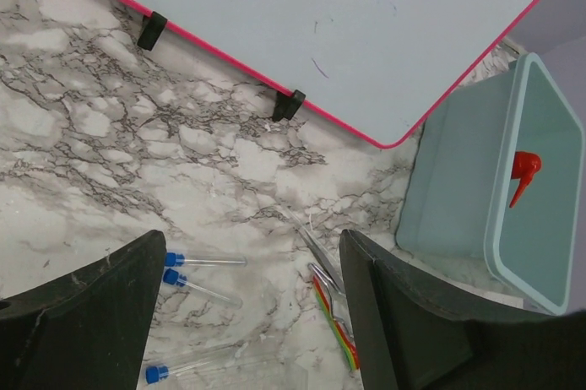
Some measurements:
Operator: Camera stays still; the teal bin @ (x=508, y=115) moves. Right or left to be horizontally centred?
Robot: Left.
Operator: which way does the whiteboard @ (x=374, y=47) need to move to get to the teal bin @ (x=508, y=115)? left or right?
Robot: Right.
Operator: In the image, to move the teal bin @ (x=508, y=115) to the whiteboard @ (x=374, y=47), is the direction down or up?
Robot: Up.
Operator: Seen from the wrist camera, is moving the whiteboard @ (x=374, y=47) toward the red nozzle a move to the right or to the left?
Robot: Right.
